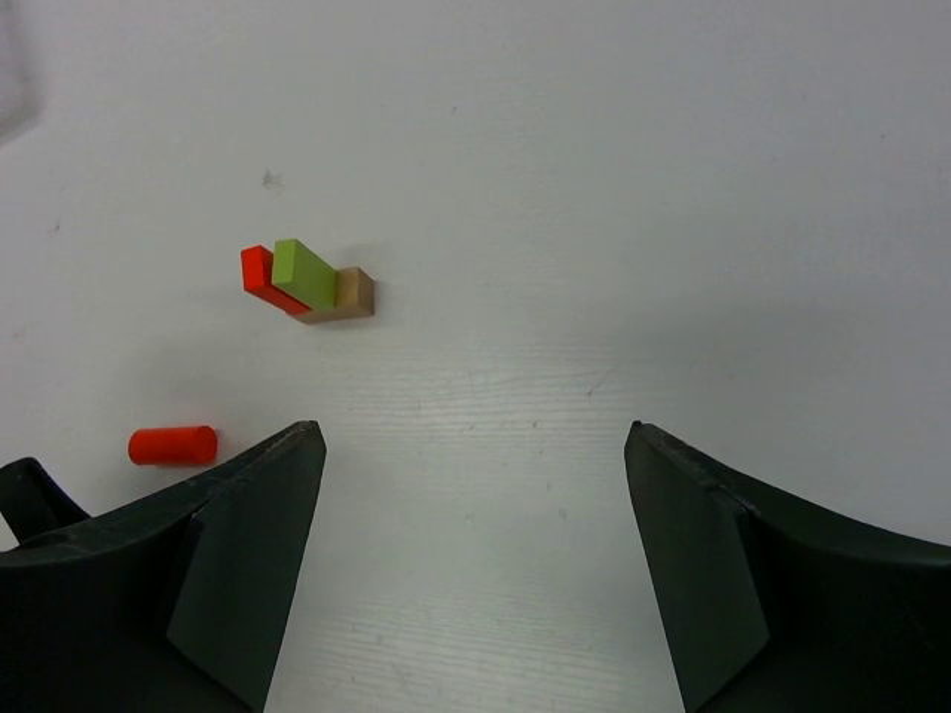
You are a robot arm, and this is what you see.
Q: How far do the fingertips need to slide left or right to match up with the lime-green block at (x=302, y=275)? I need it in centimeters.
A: 9.3 cm to the left.
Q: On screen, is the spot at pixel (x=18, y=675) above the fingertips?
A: No.
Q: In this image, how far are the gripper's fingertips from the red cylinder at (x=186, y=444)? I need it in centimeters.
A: Approximately 27.9 cm.
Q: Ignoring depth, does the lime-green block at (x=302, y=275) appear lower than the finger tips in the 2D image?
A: No.
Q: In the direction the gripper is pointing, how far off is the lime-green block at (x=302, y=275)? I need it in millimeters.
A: Approximately 159 mm.
